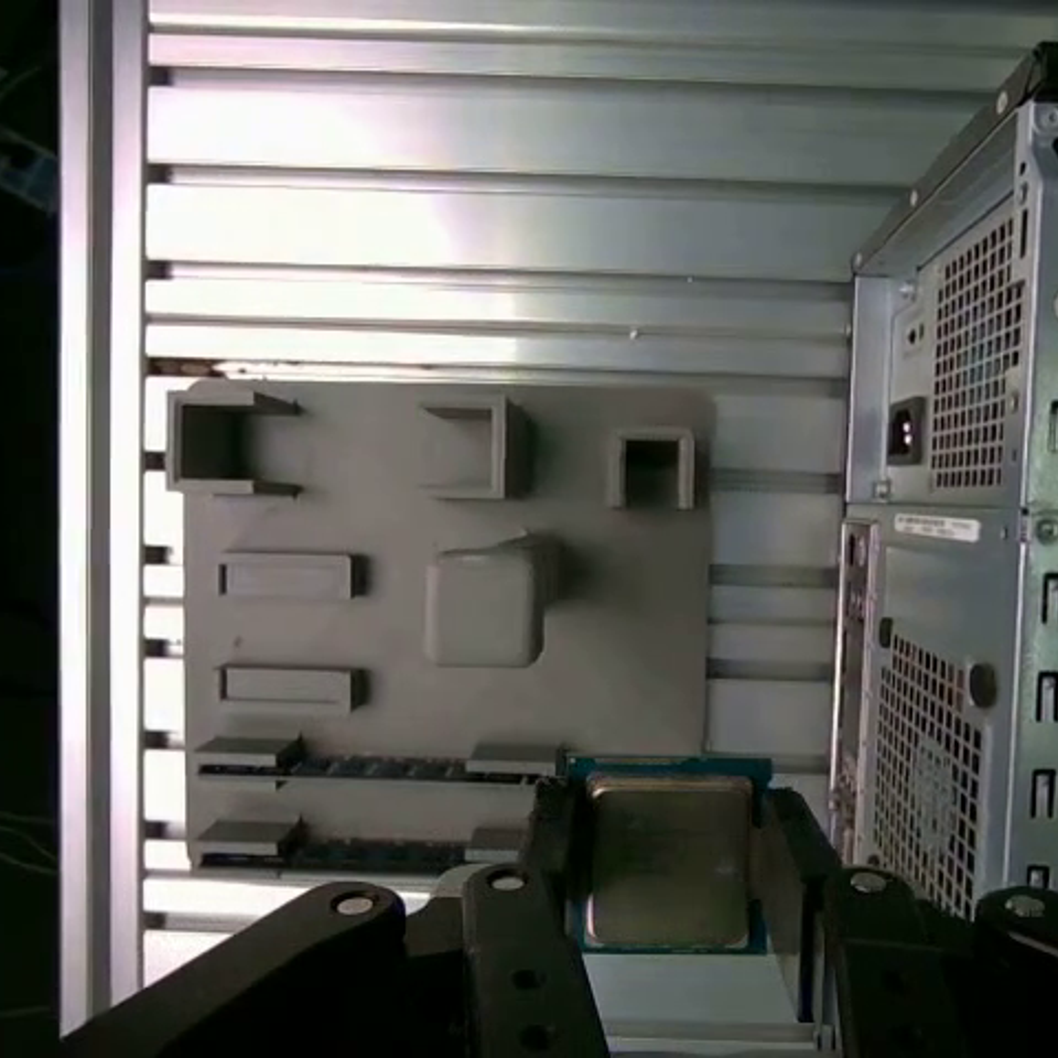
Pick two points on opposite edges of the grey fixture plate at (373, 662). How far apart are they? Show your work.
Actual size ≈ 21.5 cm
Opposite edges: (188, 606), (706, 606)
Apparent size = 706 - 188 = 518 px
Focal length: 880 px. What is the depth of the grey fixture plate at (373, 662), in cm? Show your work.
Depth = focal length × actual size / apparent size = 880 × 21.5 / 518 = 36.5 cm
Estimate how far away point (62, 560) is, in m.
0.369
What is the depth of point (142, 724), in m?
0.373
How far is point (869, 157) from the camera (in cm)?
35.5
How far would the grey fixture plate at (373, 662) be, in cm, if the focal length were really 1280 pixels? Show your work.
Depth = focal length × actual size / apparent size = 1280 × 21.5 / 518 = 53.1 cm
